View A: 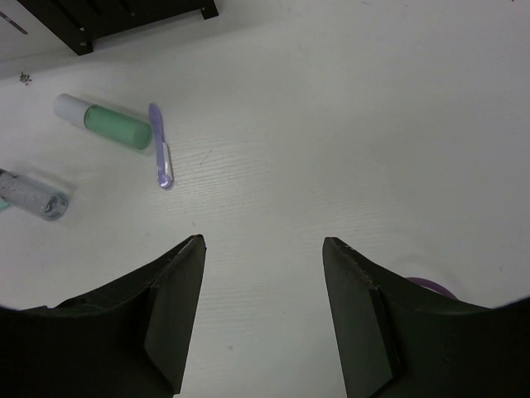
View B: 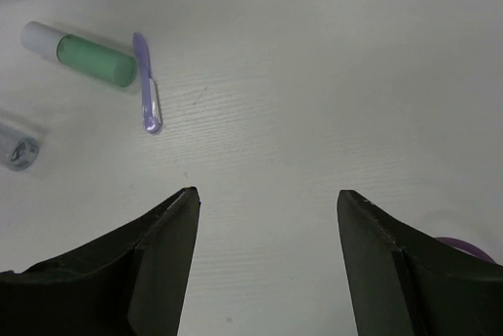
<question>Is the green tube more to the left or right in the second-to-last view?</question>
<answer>left</answer>
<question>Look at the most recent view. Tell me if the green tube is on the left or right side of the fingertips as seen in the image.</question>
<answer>left</answer>
